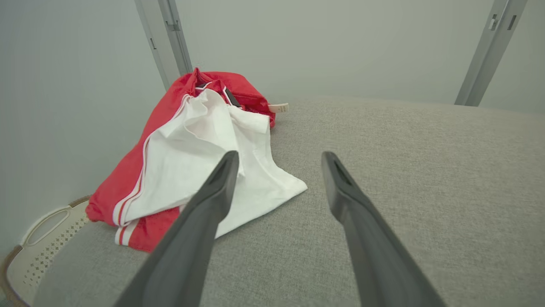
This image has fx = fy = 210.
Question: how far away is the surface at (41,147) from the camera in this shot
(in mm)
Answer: 449

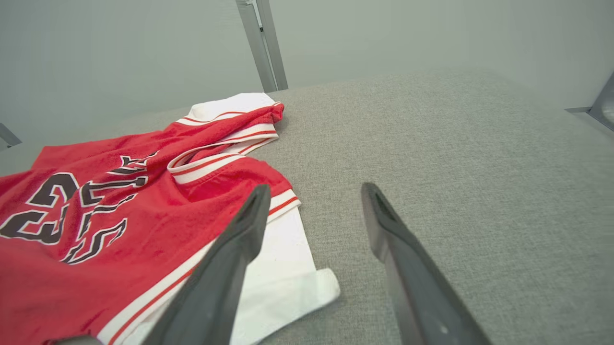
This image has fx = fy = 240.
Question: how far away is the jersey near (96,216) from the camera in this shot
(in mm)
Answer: 216

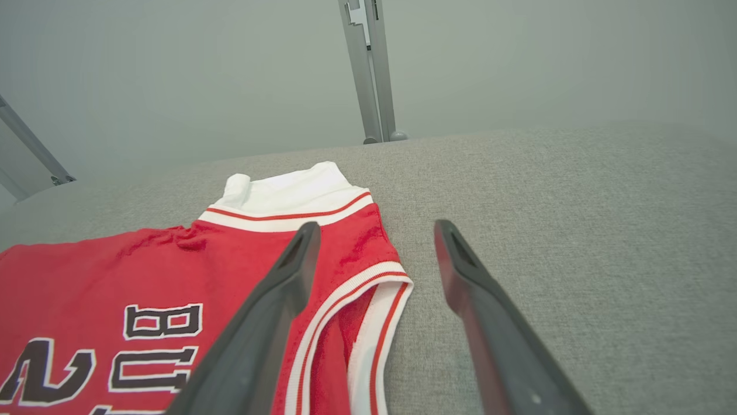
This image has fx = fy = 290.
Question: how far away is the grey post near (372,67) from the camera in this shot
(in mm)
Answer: 595

